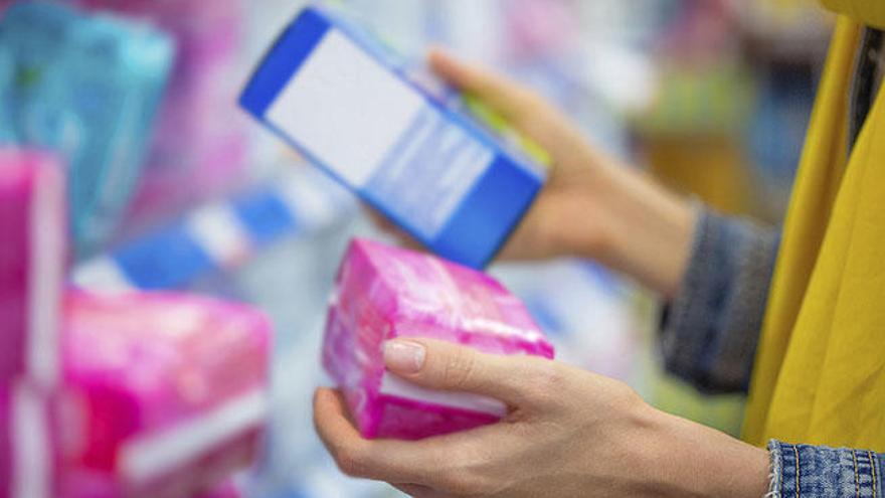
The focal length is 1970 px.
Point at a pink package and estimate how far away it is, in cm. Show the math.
Position in the image: (417, 312)
Opposite edges: (327, 332), (552, 346)
Size in the image = √((552 - 327)² + (346 - 332)²) = 225 px
Actual size ≈ 10.5 cm
Depth = focal length · actual size / size in the image = 1970 · 10.5 / 225 = 91.9 cm
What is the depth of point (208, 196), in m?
1.28
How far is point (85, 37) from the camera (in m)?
1.06
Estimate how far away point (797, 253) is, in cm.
101.3
